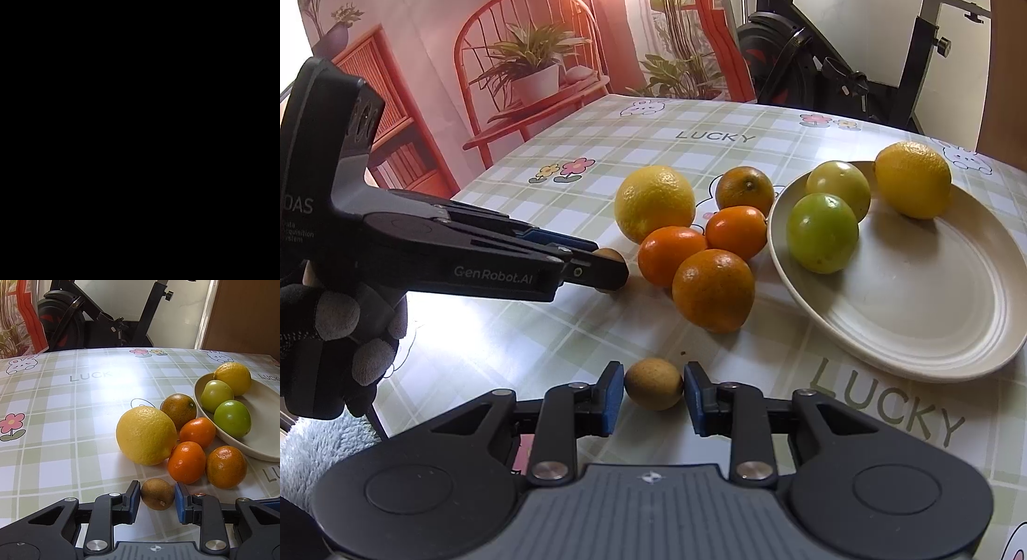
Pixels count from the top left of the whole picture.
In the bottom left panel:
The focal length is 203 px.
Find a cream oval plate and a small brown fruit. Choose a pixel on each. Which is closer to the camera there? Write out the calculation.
Cream oval plate: pixel (276, 428), depth: about 27.5 cm
Small brown fruit: pixel (158, 494), depth: about 14.5 cm
Comparison: 14.5 < 27.5
Answer: small brown fruit
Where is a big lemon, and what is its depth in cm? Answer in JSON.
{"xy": [146, 435], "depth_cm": 17.1}
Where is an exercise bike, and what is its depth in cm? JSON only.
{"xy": [89, 303], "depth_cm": 83.9}
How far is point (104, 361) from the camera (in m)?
0.35
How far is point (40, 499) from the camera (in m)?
0.16
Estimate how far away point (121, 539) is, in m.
0.15
